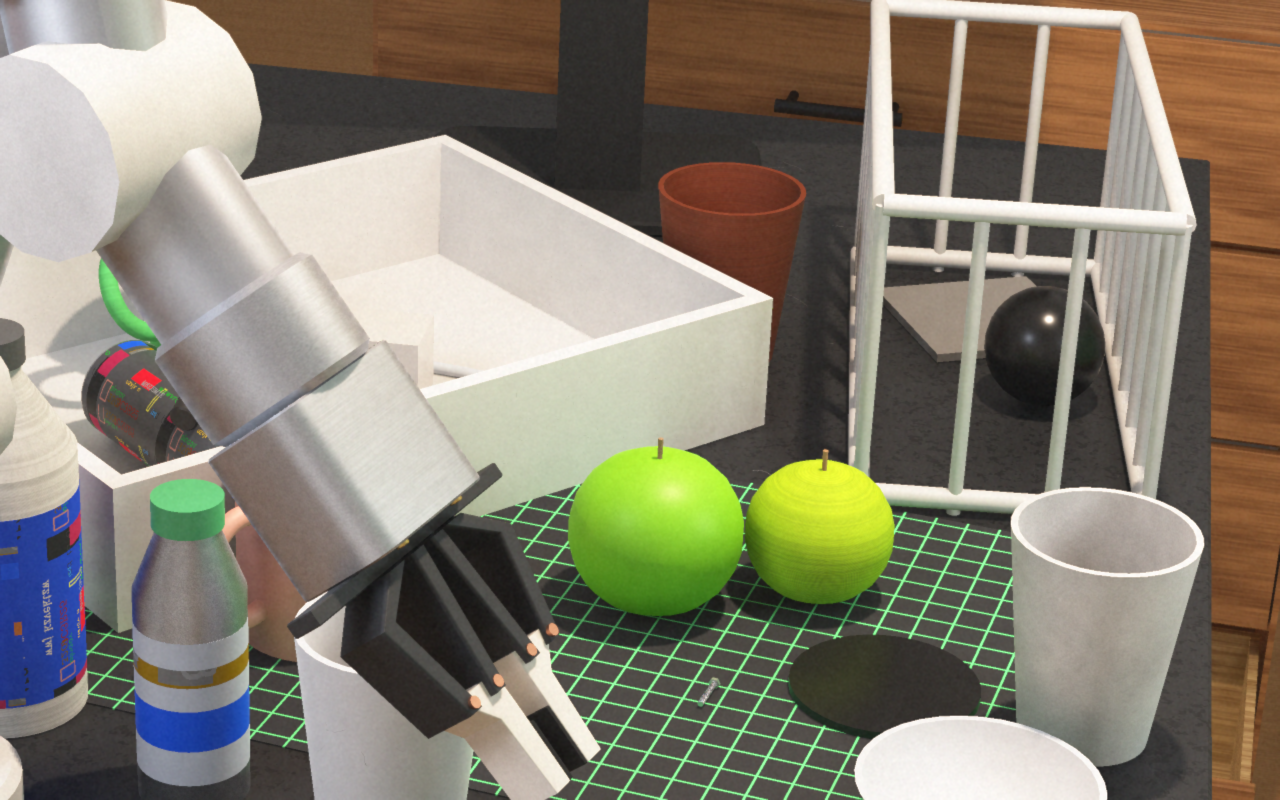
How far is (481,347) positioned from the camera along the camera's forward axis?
1.646 m

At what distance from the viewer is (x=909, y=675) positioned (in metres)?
1.331

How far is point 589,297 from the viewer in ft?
5.440

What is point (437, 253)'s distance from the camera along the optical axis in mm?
1768

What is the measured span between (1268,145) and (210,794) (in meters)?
1.291

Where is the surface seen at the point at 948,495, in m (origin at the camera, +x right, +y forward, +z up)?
(0.158, 1.484, -0.049)

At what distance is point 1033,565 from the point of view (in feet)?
4.066

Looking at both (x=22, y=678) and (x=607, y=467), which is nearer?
(x=22, y=678)

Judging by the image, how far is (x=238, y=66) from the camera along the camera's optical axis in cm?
97.6

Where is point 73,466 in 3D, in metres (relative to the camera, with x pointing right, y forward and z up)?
(-0.242, 1.233, -0.028)

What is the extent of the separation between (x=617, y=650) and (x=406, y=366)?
0.257m

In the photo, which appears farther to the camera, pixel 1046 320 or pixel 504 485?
pixel 1046 320

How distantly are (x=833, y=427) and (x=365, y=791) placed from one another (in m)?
0.517

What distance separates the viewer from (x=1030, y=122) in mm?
1743

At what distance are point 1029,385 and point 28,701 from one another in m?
0.599

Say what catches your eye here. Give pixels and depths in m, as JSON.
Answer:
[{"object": "ball", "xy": [1037, 345], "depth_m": 1.575}, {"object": "coaster", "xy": [880, 683], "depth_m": 1.323}]

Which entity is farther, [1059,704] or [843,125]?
[843,125]

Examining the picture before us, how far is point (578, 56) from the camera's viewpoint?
1824 millimetres
